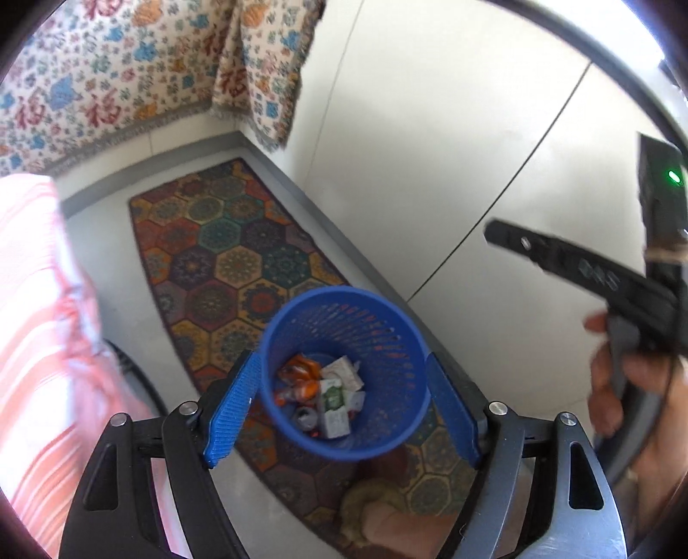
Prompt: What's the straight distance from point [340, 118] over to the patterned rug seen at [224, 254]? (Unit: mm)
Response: I get 458 mm.

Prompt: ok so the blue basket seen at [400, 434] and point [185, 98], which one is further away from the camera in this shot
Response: Farther: point [185, 98]

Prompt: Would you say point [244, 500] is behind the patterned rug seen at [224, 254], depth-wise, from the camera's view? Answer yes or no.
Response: No

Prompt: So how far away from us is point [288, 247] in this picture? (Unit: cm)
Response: 74.6 cm.

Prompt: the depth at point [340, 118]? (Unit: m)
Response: I'd say 0.508 m.

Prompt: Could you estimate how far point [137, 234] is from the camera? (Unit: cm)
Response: It's about 62.3 cm away.

